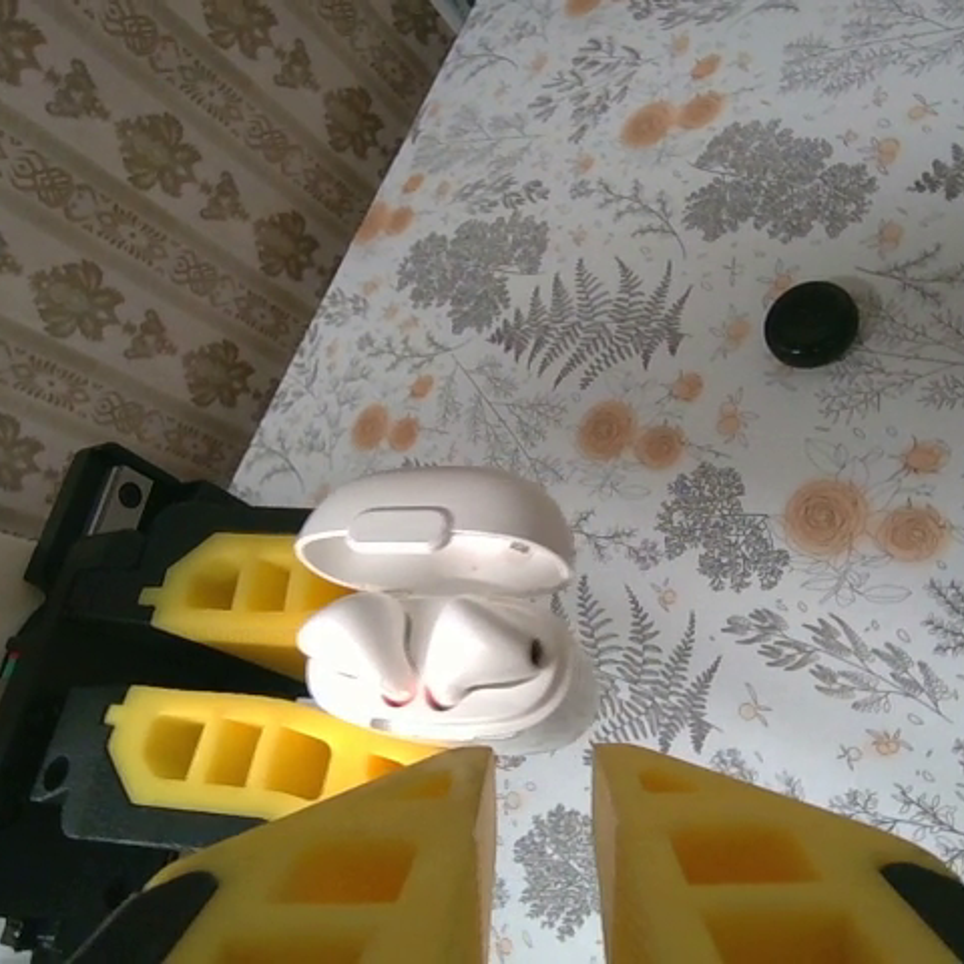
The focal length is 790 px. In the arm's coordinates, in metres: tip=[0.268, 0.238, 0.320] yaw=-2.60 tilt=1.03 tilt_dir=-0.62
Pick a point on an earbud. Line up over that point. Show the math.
Earbud: pixel (356, 637)
Going straight down, the gripper lands at: (942, 838)
Gap right in the picture ~ -0.032 m
Gap up in the picture ~ 0.021 m
Picture right, in the arm's axes = (cos(yaw), sin(yaw)) = (cos(-2.60), sin(-2.60)) = (-0.857, -0.516)
Picture up, in the arm's axes = (-sin(yaw), cos(yaw)) = (0.516, -0.857)
Move = gap right * picture right + gap up * picture up = -0.032 * (-0.857, -0.516) + 0.021 * (0.516, -0.857) = (0.038, -0.001) m
Target = tip + move = (0.268, 0.238) + (0.038, -0.001) = (0.306, 0.237) m
Length of the move = sqrt(0.038**2 + (-0.001)**2) = 0.038 m
Lined up before moving (within 0.02 m)? 0.038 >= 0.02, so no
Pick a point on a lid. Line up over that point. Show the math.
Lid: pixel (410, 531)
Going straight down, the gripper lands at: (942, 838)
Gap right in the picture ~ -0.017 m
Gap up in the picture ~ 0.034 m
Picture right, in the arm's axes = (cos(yaw), sin(yaw)) = (cos(-2.60), sin(-2.60)) = (-0.857, -0.516)
Picture up, in the arm's axes = (-sin(yaw), cos(yaw)) = (0.516, -0.857)
Move = gap right * picture right + gap up * picture up = -0.017 * (-0.857, -0.516) + 0.034 * (0.516, -0.857) = (0.032, -0.020) m
Target = tip + move = (0.268, 0.238) + (0.032, -0.020) = (0.300, 0.218) m
Length of the move = sqrt(0.032**2 + (-0.020)**2) = 0.038 m
Lined up before moving (within 0.02 m)? 0.038 >= 0.02, so no
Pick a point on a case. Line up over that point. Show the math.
Case: pixel (450, 651)
Going straight down, the gripper lands at: (942, 838)
Gap right in the picture ~ -0.017 m
Gap up in the picture ~ 0.018 m
Picture right, in the arm's axes = (cos(yaw), sin(yaw)) = (cos(-2.60), sin(-2.60)) = (-0.857, -0.516)
Picture up, in the arm's axes = (-sin(yaw), cos(yaw)) = (0.516, -0.857)
Move = gap right * picture right + gap up * picture up = -0.017 * (-0.857, -0.516) + 0.018 * (0.516, -0.857) = (0.024, -0.007) m
Target = tip + move = (0.268, 0.238) + (0.024, -0.007) = (0.292, 0.231) m
Length of the move = sqrt(0.024**2 + (-0.007)**2) = 0.025 m
Lined up before moving (within 0.02 m)? 0.025 >= 0.02, so no
